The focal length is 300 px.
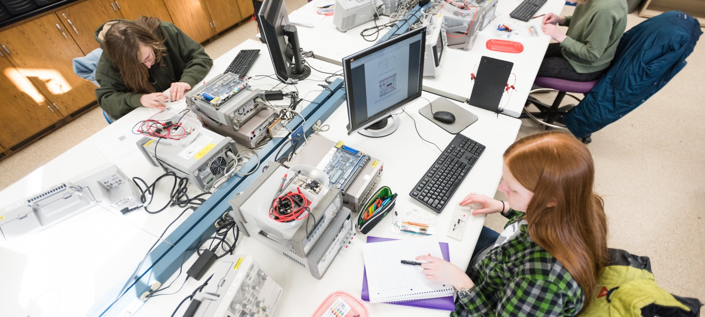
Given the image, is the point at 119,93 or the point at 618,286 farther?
the point at 119,93

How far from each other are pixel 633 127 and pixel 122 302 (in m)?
3.52

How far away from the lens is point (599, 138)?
2.45 metres

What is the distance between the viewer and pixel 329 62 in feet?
7.00

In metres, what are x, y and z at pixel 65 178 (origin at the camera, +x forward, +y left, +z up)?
(1.40, 1.32, -0.09)

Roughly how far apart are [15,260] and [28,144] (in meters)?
2.38

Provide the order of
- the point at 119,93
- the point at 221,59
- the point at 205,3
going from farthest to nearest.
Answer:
the point at 205,3 → the point at 221,59 → the point at 119,93

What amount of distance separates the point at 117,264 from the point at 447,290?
47.2 inches

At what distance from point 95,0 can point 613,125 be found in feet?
15.3

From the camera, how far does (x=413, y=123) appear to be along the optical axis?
1.64 meters

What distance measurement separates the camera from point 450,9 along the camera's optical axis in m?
2.14

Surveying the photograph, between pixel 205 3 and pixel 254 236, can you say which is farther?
pixel 205 3

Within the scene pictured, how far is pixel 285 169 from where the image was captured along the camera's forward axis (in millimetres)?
1080

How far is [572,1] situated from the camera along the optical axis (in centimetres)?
220

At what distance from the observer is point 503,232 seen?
118 centimetres

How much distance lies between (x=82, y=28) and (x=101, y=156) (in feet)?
6.77

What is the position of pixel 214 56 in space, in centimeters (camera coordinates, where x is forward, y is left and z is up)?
(361, 164, 121)

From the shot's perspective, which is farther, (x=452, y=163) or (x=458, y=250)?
(x=452, y=163)

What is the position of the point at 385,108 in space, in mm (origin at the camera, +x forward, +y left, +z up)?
(1504, -162, 250)

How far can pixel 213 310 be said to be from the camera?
2.65ft

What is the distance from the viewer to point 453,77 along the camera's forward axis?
1.91 meters

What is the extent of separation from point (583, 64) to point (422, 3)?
131cm

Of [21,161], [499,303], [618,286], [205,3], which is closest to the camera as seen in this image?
[618,286]
